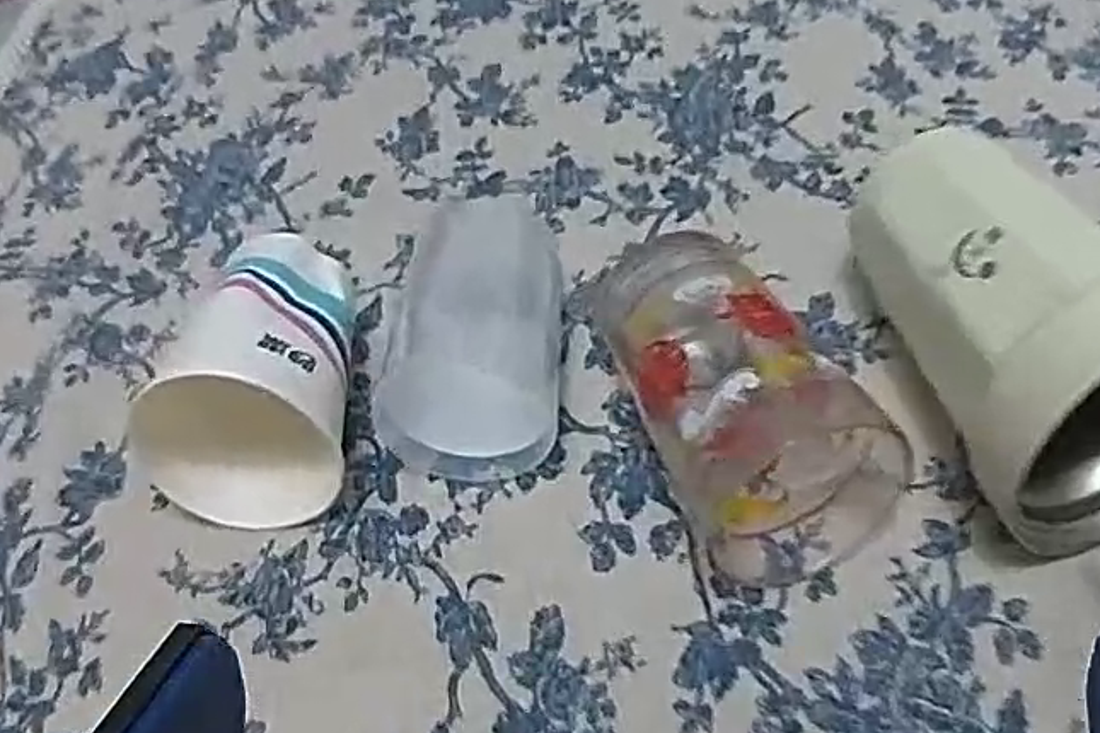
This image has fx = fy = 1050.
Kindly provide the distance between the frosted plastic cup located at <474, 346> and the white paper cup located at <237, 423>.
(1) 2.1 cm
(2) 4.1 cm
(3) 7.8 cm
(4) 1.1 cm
3
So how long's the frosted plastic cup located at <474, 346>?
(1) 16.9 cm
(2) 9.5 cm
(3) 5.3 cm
2
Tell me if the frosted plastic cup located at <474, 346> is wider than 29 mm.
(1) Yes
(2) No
1
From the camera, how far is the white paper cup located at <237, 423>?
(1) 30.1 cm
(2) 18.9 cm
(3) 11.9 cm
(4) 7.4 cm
1
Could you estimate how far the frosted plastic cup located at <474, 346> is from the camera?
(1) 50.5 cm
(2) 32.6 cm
2
